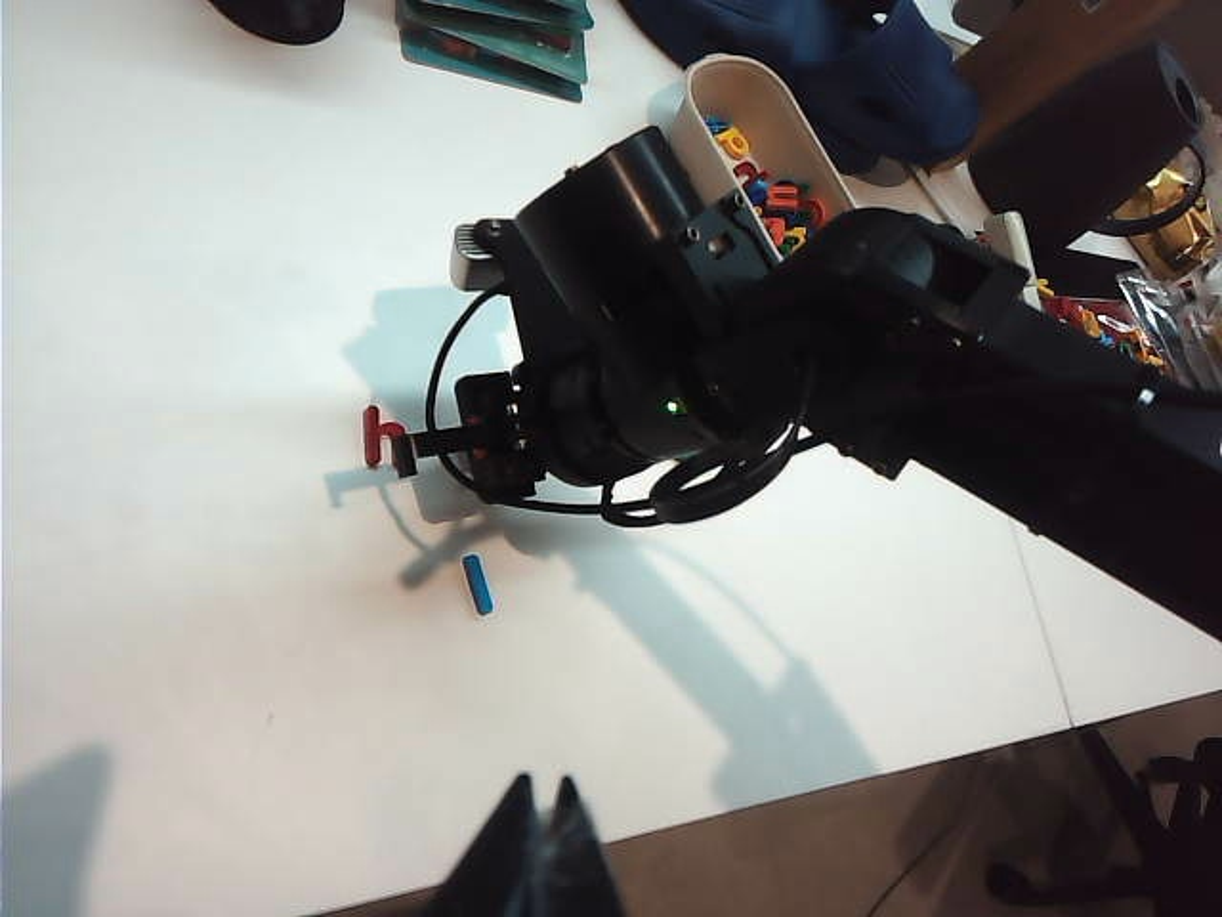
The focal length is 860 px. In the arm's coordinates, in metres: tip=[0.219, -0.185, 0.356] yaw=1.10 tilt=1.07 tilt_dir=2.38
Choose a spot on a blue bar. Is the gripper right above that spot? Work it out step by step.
Blue bar: pixel (476, 583)
Spot straight below the gripper: (202, 885)
Gap right in the image ≈ 0.096 m
Gap up in the image ≈ 0.144 m
Image right, in the arm's axes = (cos(yaw), sin(yaw)) = (cos(1.10), sin(1.10)) = (0.454, 0.891)
Image up, in the arm's axes = (-sin(yaw), cos(yaw)) = (-0.891, 0.454)
Move = gap right × image right + gap up × image up = 0.096 × (0.454, 0.891) + 0.144 × (-0.891, 0.454) = (-0.085, 0.151) m
Target = tip + move = (0.219, -0.185) + (-0.085, 0.151) = (0.134, -0.034) m
Length of the move = √((-0.085)² + 0.151²) = 0.173 m
Lined up (within 0.02 m)? 0.173 ≥ 0.02, so no
